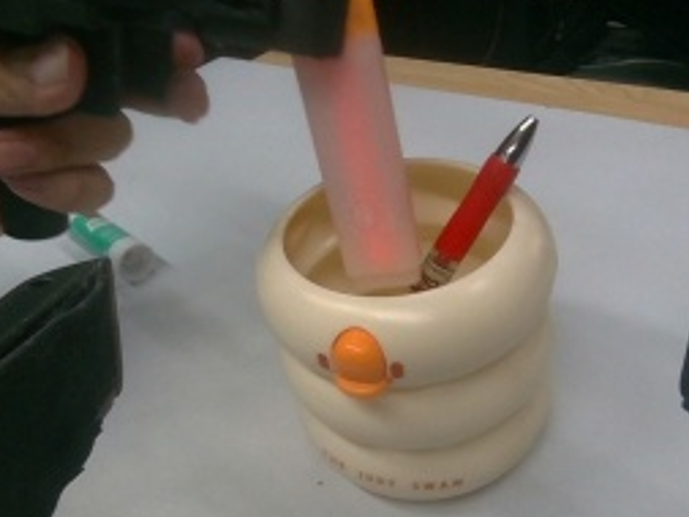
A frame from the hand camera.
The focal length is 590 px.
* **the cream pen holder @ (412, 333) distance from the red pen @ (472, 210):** 5.4 centimeters
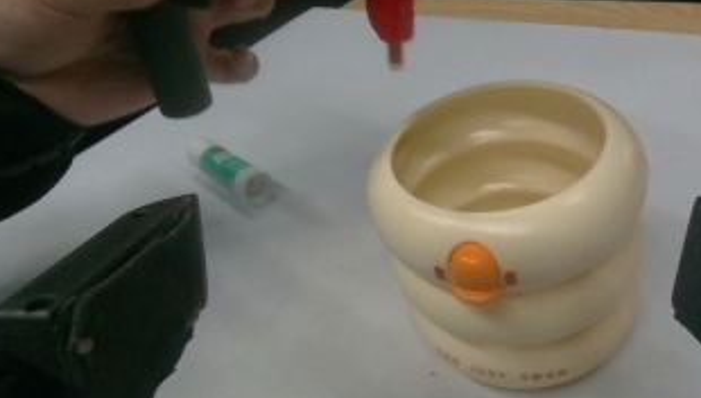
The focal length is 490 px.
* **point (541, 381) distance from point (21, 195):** 27.1 centimeters
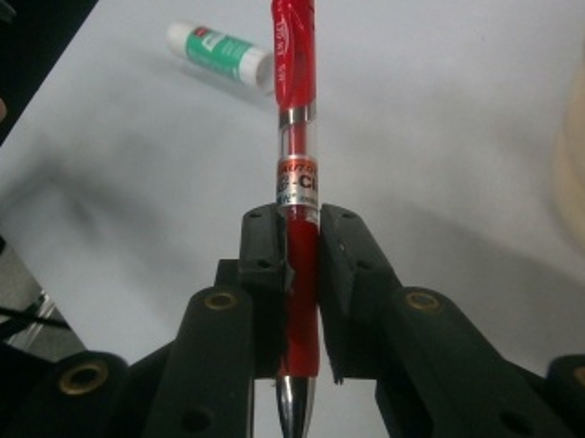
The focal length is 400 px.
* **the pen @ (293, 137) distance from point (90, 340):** 21.9 centimeters
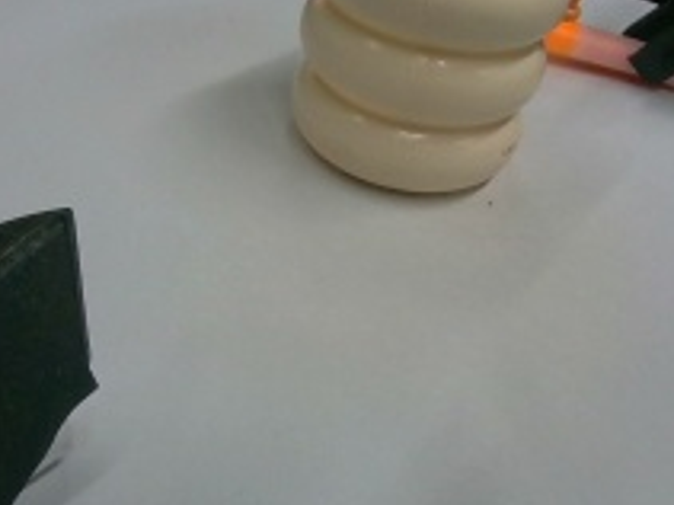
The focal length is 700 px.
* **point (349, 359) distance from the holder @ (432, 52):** 11.3 centimeters
